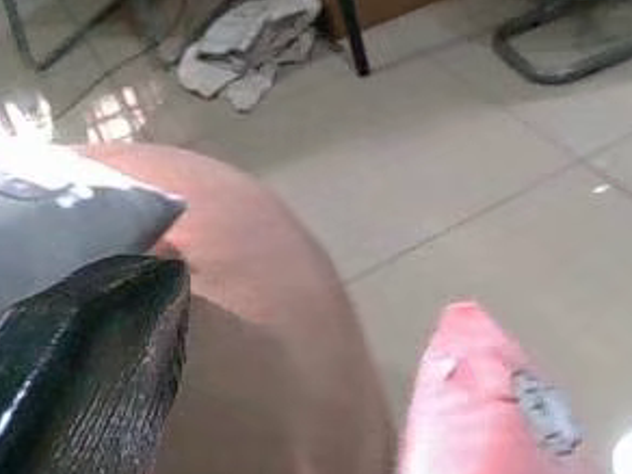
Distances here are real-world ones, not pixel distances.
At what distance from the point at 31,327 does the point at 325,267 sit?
68.9 centimetres

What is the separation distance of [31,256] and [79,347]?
587 millimetres

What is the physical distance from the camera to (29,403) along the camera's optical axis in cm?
7.2

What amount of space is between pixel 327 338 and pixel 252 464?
0.427 feet

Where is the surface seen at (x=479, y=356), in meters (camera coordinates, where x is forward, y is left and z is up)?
(0.654, -0.122, -0.089)

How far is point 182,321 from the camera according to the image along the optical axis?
0.365 ft

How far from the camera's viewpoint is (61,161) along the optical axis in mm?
704

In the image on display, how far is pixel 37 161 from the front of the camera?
2.289ft

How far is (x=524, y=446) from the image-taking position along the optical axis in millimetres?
613

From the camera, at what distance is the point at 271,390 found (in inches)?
24.79

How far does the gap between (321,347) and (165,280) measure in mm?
578

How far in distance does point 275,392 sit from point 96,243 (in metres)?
0.174

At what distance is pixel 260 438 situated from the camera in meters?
0.602

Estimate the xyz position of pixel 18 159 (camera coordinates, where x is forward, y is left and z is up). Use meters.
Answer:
(0.699, 0.226, 0.060)

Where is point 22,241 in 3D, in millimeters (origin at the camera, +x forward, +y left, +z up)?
(640, 203, -3)

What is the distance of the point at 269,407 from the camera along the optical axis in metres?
0.619

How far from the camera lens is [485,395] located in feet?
2.053

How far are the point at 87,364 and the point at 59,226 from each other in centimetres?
60.0
